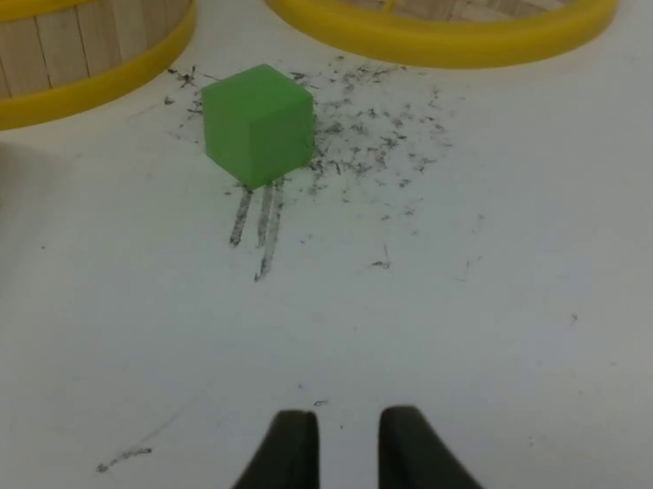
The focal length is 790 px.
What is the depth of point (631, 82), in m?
0.409
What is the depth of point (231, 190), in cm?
33.5
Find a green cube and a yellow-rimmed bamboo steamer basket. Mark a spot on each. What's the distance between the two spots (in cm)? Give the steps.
Green cube: pixel (256, 105), depth ≈ 32.1 cm
Yellow-rimmed bamboo steamer basket: pixel (3, 28), depth ≈ 33.2 cm
Gap in the image plane ≈ 11.1 cm
Depth gap = 33.2 − 32.1 = 1.1 cm
Distance = √(gap in the image plane² + depth gap²) = √(11.1² + 1.1²) = 11.2 cm
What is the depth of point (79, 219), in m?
0.319
